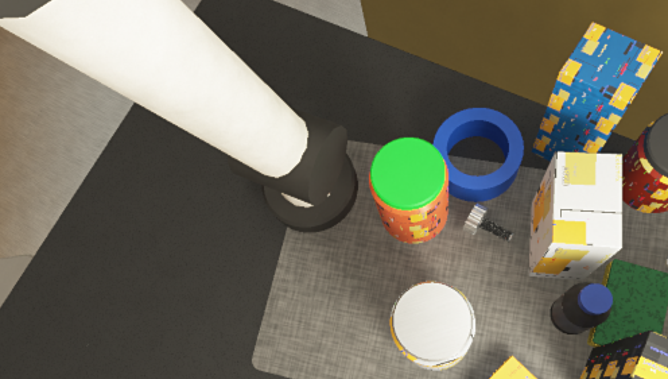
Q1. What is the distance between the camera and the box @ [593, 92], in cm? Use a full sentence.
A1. The box @ [593, 92] appears at a camera distance of 56.7 cm.

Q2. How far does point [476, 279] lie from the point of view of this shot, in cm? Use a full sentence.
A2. Point [476, 279] appears at a camera distance of 71.0 cm.

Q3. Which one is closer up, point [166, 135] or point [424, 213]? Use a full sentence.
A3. In the comparison between point [166, 135] and point [424, 213], the closer to the camera is point [424, 213].

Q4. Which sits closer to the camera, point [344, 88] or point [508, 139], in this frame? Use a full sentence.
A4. Between point [344, 88] and point [508, 139], the lens is nearest to point [508, 139].

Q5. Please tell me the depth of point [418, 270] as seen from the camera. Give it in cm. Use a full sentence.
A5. Looking through the camera, point [418, 270] is about 72.7 cm away.

